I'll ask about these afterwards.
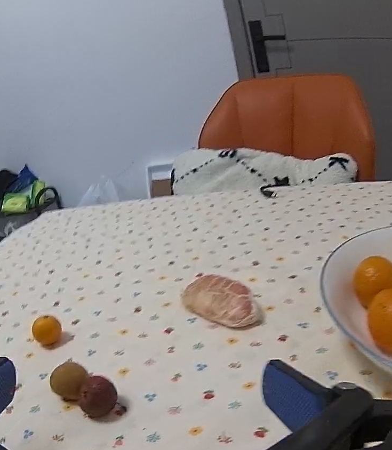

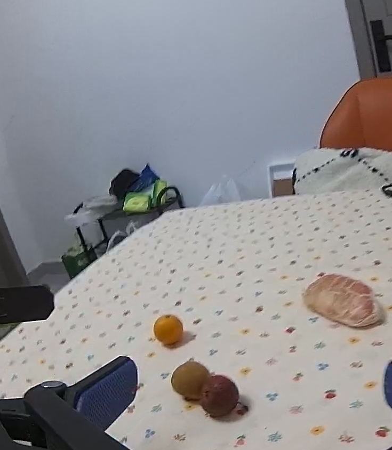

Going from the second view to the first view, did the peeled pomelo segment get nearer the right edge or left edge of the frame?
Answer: left edge
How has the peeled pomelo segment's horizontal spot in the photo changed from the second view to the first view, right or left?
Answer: left
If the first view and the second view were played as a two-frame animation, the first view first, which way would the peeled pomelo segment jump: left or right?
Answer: right
